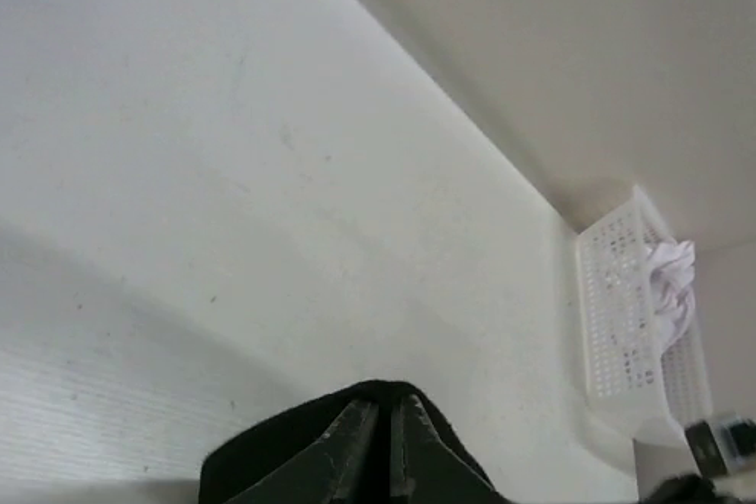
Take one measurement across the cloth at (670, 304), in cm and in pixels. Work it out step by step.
Physical span: about 16.2 cm
Endpoints: (670, 242), (670, 347)
Apparent span = 347 - 242 = 105 px
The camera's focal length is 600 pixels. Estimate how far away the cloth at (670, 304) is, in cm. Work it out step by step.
Distance from the camera = focal length * physical span / apparent span = 600 * 16.2 / 105 = 92.6 cm
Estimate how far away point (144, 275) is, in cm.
32.6
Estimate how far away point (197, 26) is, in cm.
39.5
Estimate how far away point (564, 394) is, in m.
0.72
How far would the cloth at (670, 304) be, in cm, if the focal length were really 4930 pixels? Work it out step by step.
Distance from the camera = focal length * physical span / apparent span = 4930 * 16.2 / 105 = 760.6 cm
